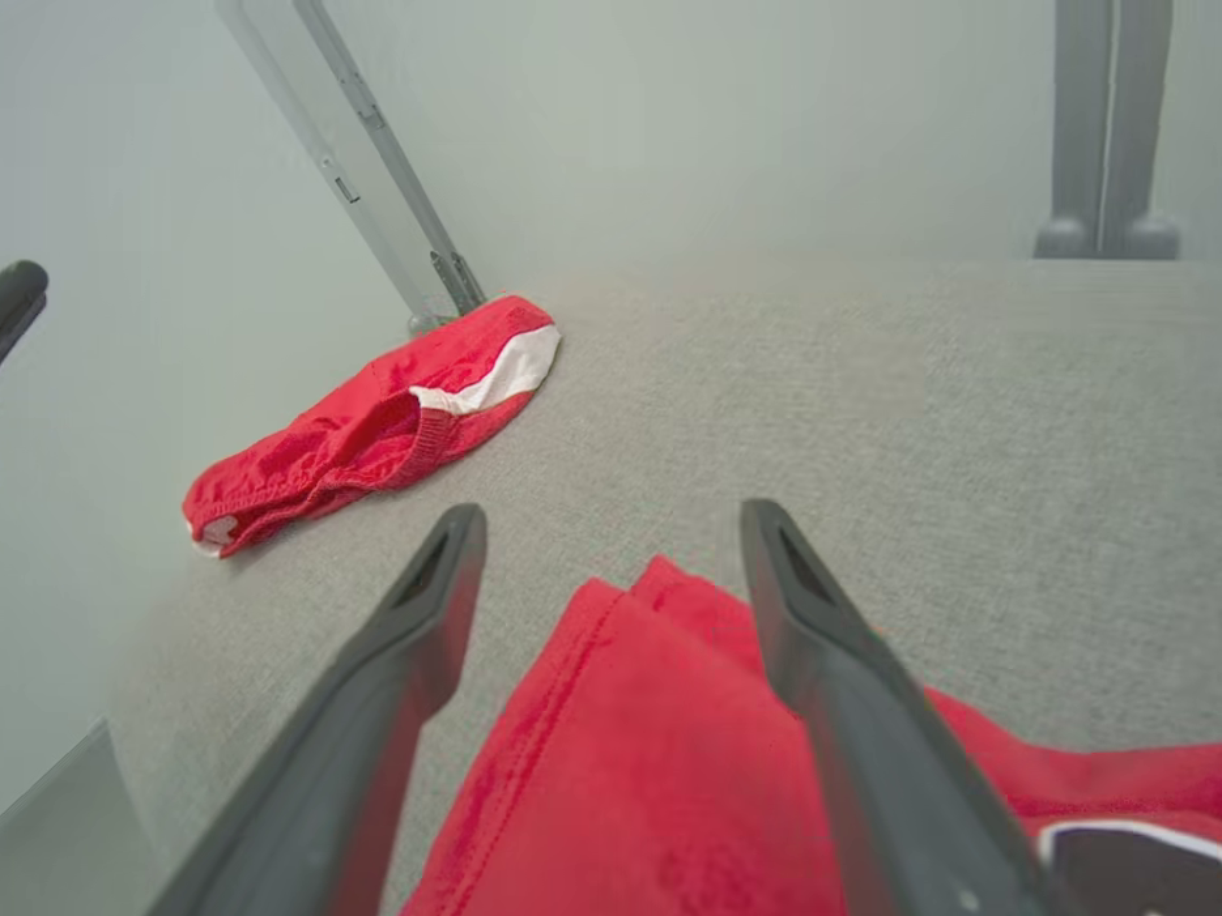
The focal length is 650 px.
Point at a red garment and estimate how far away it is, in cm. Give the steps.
Pixel: (367, 426)
Edge pixels: (189, 533), (559, 332)
Size in pixels = √((559 - 189)² + (533 - 332)²) = 421 px
Physical size ≈ 27.6 cm
Distance from the camera = focal length · physical size / size in pixels = 650 · 27.6 / 421 = 42.6 cm
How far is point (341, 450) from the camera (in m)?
0.420
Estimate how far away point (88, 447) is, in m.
0.812
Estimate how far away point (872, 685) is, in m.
0.071
